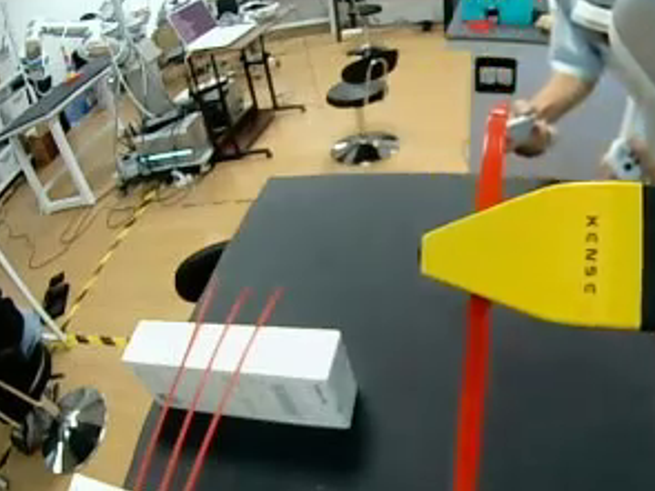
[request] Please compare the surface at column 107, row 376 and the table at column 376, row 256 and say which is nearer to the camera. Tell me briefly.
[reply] The table at column 376, row 256 is closest.
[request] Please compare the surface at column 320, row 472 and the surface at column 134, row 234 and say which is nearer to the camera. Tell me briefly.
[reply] The surface at column 320, row 472 is closest.
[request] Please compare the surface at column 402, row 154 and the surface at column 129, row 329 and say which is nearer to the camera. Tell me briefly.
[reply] The surface at column 129, row 329 is closest.
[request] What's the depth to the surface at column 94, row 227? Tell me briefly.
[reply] It's roughly 2.71m from the lens.
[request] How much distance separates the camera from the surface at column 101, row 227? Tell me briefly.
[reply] Close to 2.69m.
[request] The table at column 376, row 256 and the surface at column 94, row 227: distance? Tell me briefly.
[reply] About 2.52m apart.
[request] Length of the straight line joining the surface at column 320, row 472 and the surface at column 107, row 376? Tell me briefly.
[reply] Looks like 1.61m.
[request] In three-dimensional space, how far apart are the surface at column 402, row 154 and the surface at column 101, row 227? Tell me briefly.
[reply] Estimated: 1.85m.
